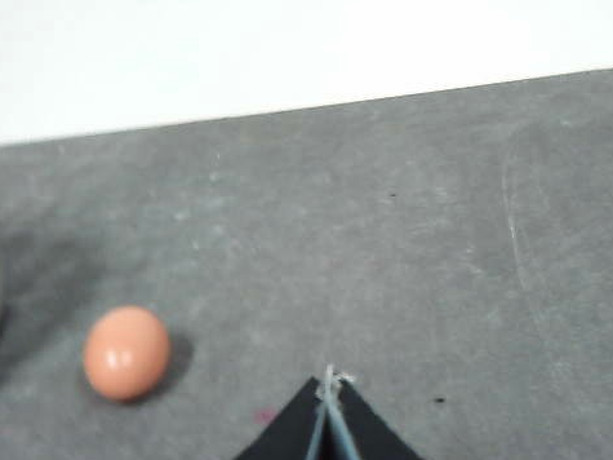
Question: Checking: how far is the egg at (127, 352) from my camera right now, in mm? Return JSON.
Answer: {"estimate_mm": 304}

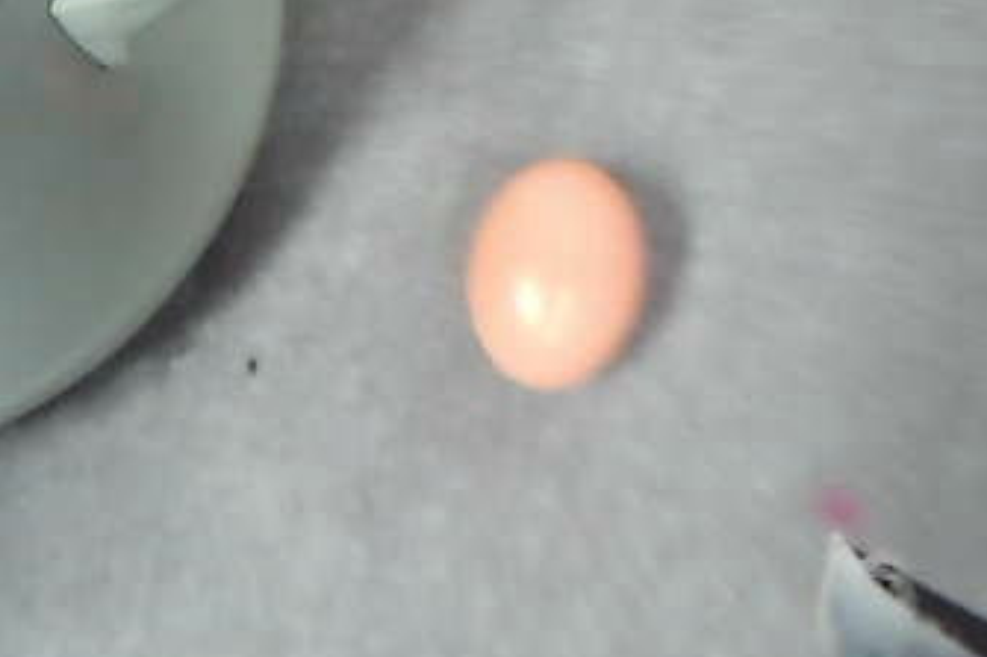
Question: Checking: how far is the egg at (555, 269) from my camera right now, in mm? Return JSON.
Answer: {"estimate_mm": 318}

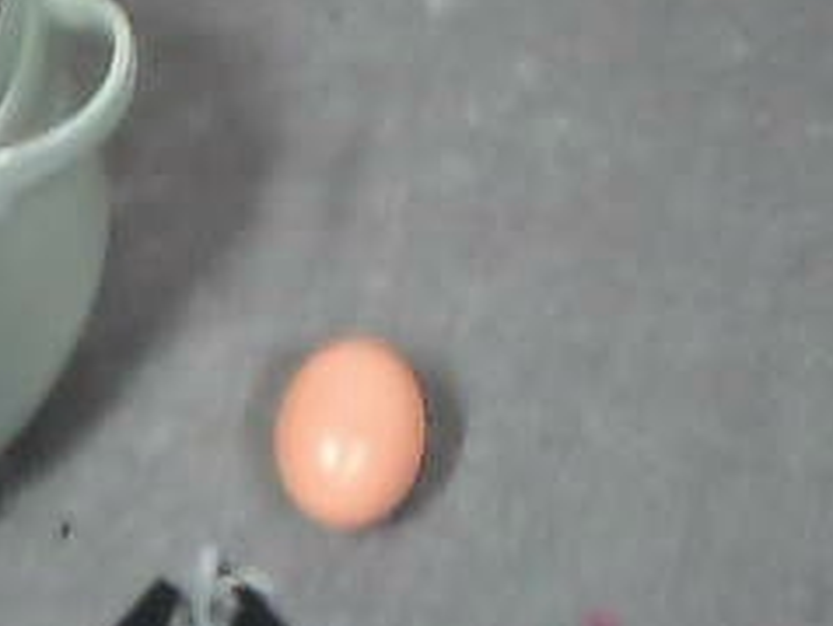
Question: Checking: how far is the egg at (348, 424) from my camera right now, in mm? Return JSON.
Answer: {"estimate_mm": 436}

